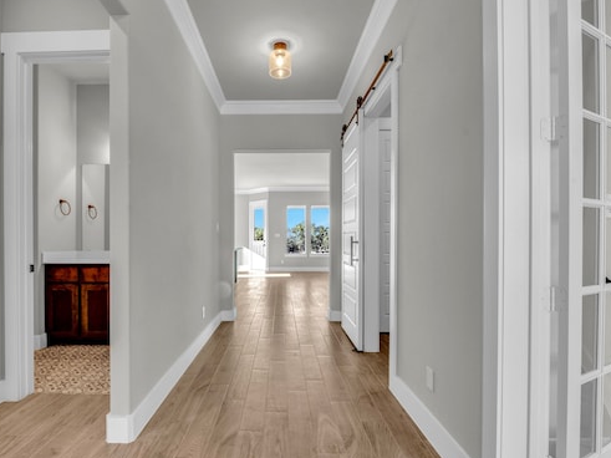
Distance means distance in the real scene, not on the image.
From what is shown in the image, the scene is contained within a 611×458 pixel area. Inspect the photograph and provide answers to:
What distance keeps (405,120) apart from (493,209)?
125 centimetres

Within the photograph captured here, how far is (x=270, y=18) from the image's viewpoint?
322 centimetres

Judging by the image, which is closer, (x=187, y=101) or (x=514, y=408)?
(x=514, y=408)

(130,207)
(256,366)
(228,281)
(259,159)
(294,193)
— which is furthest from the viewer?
(294,193)

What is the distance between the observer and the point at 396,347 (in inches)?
104

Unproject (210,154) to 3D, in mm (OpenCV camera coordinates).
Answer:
(-1102, -853, 4428)

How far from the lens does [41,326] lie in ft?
11.9

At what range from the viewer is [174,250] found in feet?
9.35

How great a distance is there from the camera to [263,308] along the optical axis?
6037 millimetres

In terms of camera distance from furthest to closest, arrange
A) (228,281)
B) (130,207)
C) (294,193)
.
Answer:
(294,193)
(228,281)
(130,207)

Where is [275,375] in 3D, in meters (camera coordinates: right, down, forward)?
(-0.24, 1.15, 2.98)

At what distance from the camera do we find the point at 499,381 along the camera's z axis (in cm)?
142

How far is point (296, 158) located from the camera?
8.60 meters

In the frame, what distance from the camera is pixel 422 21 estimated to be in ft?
7.44

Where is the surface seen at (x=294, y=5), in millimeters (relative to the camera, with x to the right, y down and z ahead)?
(-96, -1731, 3058)

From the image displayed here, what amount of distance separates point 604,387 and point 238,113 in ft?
15.1

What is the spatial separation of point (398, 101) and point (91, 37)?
2.12 m

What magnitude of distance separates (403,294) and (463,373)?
0.85 meters

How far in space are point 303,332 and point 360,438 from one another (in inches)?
94.3

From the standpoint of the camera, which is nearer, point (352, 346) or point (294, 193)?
point (352, 346)

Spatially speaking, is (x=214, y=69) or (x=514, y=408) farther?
(x=214, y=69)

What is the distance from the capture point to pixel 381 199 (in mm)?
4414

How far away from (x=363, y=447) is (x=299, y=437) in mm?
337
